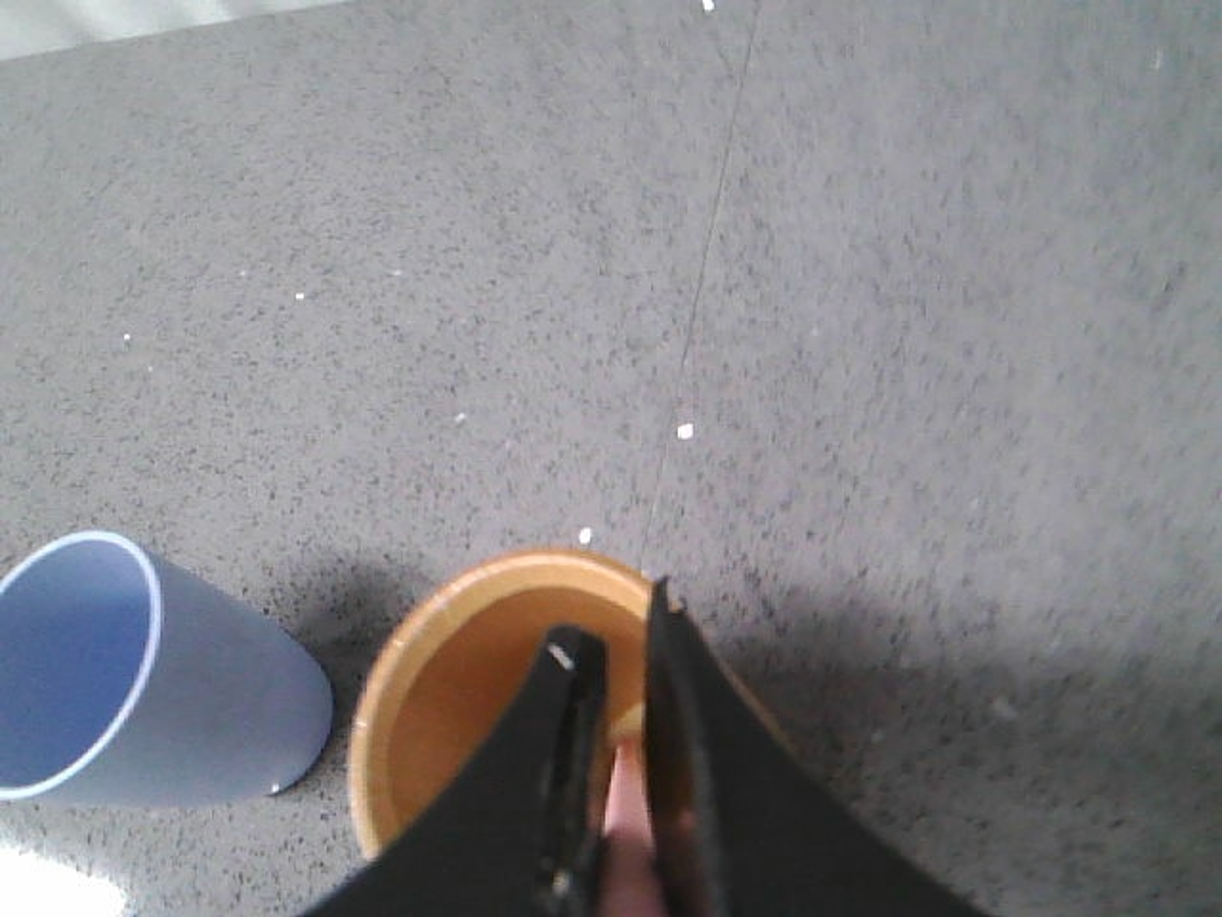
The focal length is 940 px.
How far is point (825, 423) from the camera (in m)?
0.345
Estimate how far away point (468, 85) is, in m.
0.504
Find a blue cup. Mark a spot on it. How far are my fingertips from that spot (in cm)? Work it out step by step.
Where the fingertips would meet: pixel (629, 694), depth ≈ 11.7 cm
Blue cup: pixel (149, 692), depth ≈ 26.0 cm
Forward = object depth - fingertip depth = 26.0 - 11.7 = 14.3 cm
Right of the fingertips ≈ -12.8 cm
Down from the fingertips ≈ 3.8 cm
Straight-line distance = sqrt(forward^2 + right^2 + down^2) = sqrt(14.3^2 + (-12.8)^2 + 3.8^2) = 19.6 cm
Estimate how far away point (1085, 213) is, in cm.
34.8
